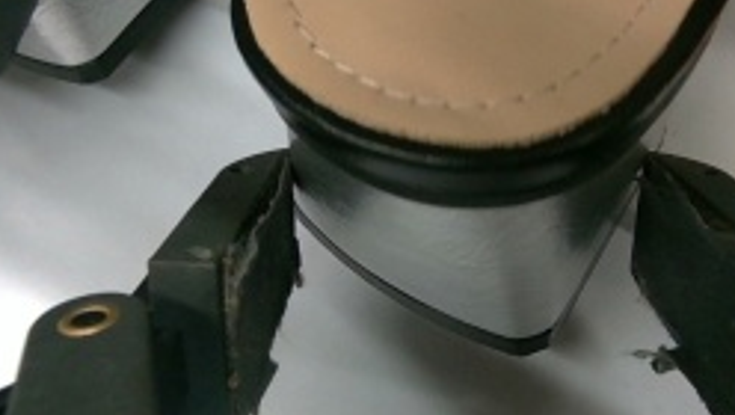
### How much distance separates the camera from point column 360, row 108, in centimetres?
Somewhere near 6.4 cm.

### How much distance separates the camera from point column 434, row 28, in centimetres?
Somewhere near 6.8 cm.

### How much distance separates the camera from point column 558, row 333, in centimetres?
Somewhere near 11.9 cm.

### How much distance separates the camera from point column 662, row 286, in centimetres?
Somewhere near 8.4 cm.

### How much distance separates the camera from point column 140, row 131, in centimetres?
Somewhere near 15.2 cm.

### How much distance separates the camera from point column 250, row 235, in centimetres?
Somewhere near 7.2 cm.

